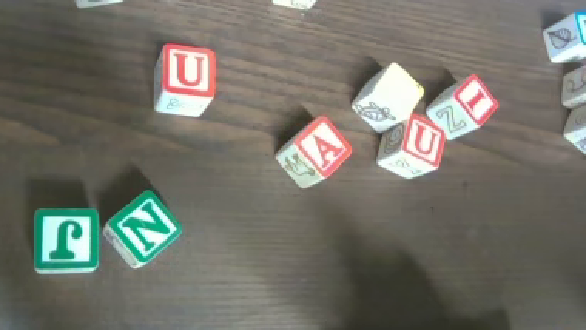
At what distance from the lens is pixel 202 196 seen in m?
0.302

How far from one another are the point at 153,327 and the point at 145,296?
0.018 metres

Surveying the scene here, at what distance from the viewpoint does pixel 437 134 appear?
1.158ft

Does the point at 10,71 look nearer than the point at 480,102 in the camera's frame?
Yes

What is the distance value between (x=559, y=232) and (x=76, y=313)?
0.372m

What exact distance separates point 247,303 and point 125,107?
0.139m

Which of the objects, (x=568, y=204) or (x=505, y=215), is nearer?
(x=505, y=215)

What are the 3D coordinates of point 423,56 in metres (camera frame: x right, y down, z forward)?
(0.099, -0.084, 0.412)

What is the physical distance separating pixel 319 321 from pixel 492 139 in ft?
0.694

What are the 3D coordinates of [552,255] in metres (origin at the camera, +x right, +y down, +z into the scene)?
(0.203, 0.072, 0.416)

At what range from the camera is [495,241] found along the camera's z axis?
0.394 meters

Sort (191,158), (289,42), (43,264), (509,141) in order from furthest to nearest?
(509,141), (289,42), (191,158), (43,264)

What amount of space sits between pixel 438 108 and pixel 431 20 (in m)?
0.085

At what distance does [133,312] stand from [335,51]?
22.9 cm

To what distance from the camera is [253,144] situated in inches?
12.88

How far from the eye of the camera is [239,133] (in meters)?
0.325

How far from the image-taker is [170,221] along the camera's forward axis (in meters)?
0.259

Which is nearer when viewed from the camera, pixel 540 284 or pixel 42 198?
pixel 42 198

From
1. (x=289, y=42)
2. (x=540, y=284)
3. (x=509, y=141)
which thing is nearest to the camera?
(x=289, y=42)

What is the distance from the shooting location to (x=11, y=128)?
0.866ft

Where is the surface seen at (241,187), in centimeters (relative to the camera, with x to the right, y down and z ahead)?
(-3.3, 1.4, 31.5)

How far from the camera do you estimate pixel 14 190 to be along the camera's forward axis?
256 millimetres

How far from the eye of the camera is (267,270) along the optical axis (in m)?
0.308
